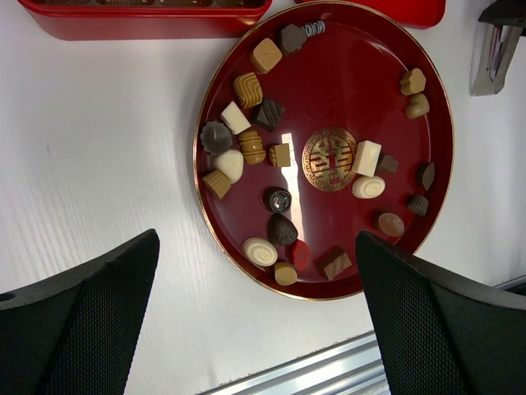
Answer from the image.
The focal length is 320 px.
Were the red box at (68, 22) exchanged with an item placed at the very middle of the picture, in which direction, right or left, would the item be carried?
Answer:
Left.
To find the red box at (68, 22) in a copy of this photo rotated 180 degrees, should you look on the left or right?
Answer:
Right.
